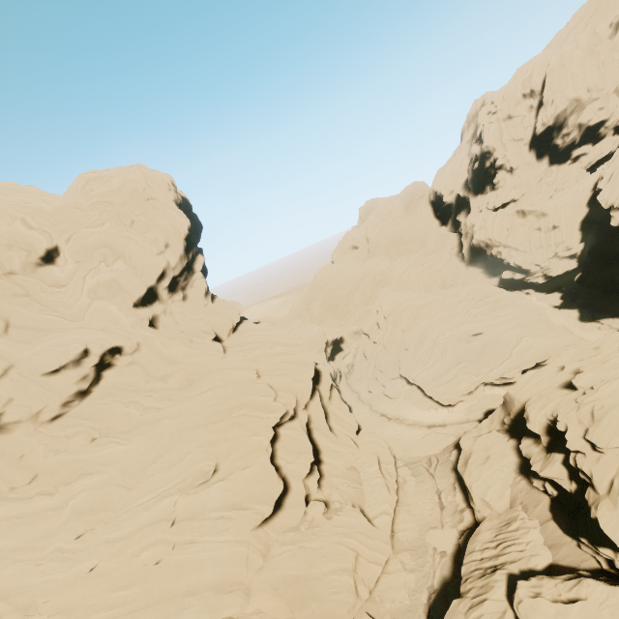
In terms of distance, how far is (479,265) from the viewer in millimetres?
70562

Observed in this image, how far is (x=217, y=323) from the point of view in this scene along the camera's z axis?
33750 mm

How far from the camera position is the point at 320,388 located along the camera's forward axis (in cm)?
3347

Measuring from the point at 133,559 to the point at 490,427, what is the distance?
1228 inches

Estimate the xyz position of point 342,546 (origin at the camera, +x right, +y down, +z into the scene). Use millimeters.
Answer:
(2343, 16674, 21734)

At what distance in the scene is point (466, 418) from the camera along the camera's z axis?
3981 centimetres

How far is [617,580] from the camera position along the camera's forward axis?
1428 cm

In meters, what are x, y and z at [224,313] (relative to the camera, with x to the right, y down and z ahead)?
(-9.55, 0.49, 34.94)

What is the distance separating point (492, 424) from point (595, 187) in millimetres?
49325

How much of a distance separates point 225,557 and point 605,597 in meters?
18.9

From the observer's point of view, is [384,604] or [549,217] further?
[549,217]

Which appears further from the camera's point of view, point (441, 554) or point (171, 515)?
point (441, 554)

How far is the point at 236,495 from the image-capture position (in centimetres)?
2167

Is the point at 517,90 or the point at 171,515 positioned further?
the point at 517,90

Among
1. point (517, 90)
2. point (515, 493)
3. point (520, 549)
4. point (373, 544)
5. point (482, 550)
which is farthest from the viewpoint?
point (517, 90)

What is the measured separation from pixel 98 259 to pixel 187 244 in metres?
8.54

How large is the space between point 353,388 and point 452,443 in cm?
2112

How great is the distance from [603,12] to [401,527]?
90.4 meters

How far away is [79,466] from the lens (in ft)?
75.3

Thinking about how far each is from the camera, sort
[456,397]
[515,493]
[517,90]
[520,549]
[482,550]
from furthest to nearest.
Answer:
[517,90] > [456,397] > [515,493] > [482,550] > [520,549]

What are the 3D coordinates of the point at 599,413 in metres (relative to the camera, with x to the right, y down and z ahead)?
(16.77, 6.02, 17.92)

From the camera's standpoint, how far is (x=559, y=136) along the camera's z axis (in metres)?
55.8

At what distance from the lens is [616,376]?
64.7 feet
